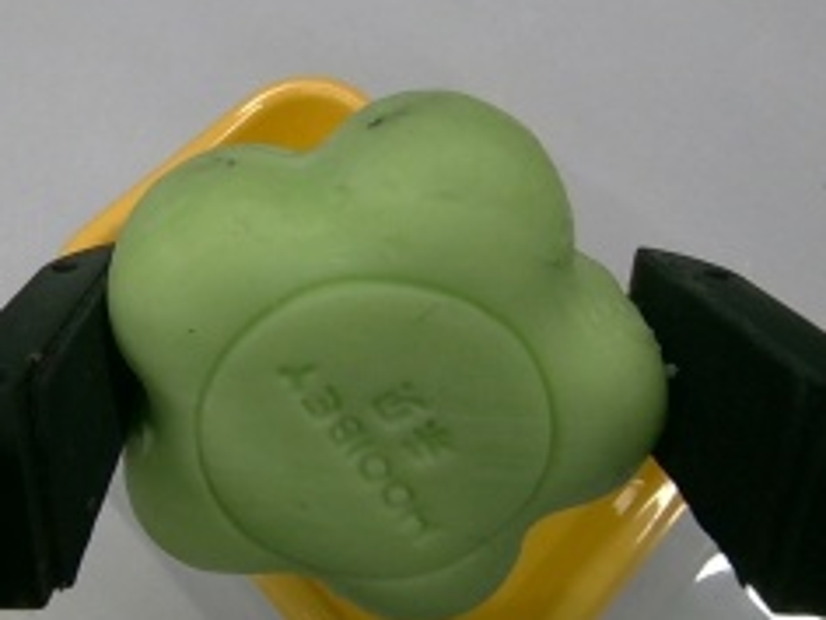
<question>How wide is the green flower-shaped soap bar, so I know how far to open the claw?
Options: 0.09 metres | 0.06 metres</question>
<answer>0.06 metres</answer>
